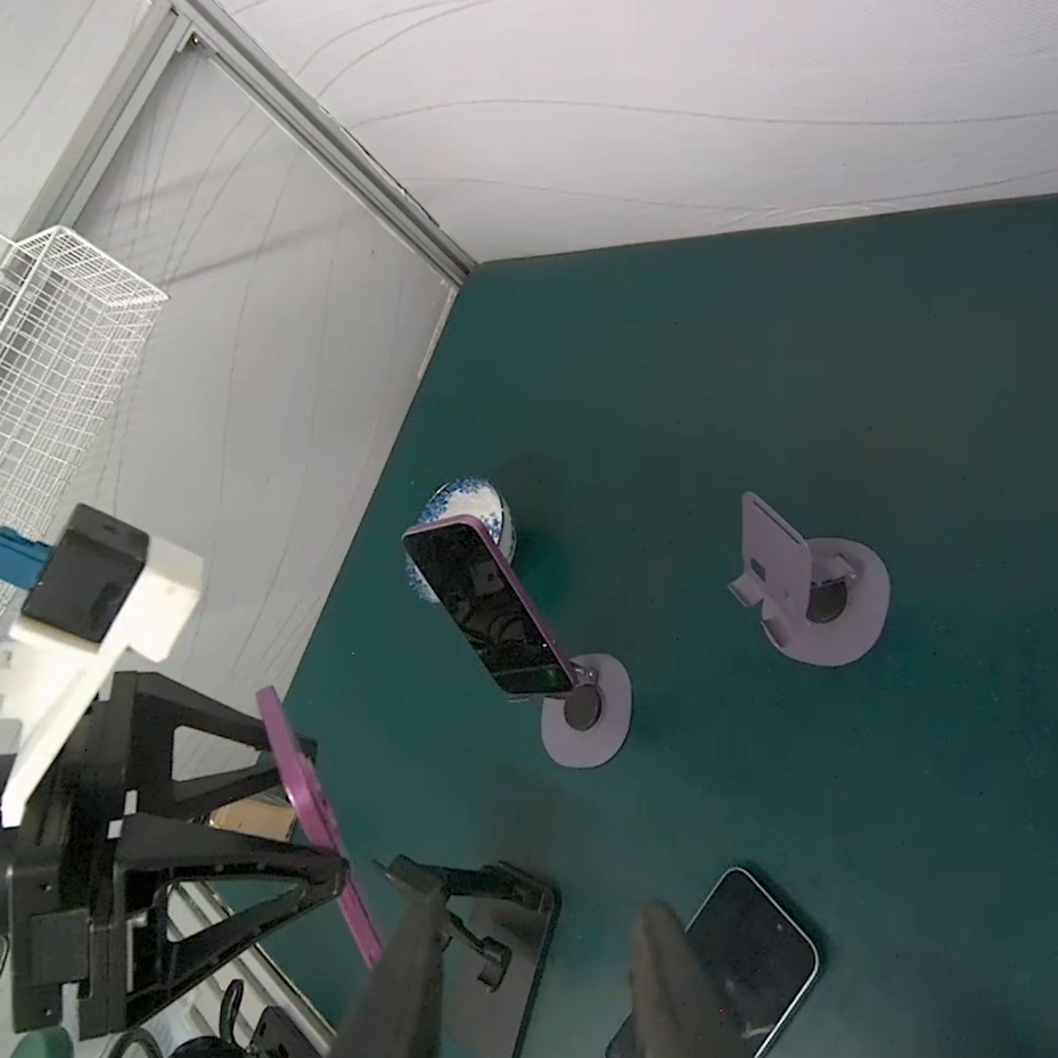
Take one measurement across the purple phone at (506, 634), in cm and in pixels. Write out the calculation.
Real size ≈ 14.6 cm
Opposite edges: (434, 523), (546, 695)
Apparent size = sqrt((546 - 434)^2 + (695 - 523)^2) = 205 px
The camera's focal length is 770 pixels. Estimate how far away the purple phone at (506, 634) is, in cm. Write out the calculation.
Distance = focal length * real size / apparent size = 770 * 14.6 / 205 = 54.8 cm
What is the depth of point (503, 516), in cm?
68.2
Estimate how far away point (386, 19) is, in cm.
64.6
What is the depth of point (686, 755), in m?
0.538
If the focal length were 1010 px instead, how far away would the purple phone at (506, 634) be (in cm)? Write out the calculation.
Distance = focal length * real size / apparent size = 1010 * 14.6 / 205 = 71.9 cm
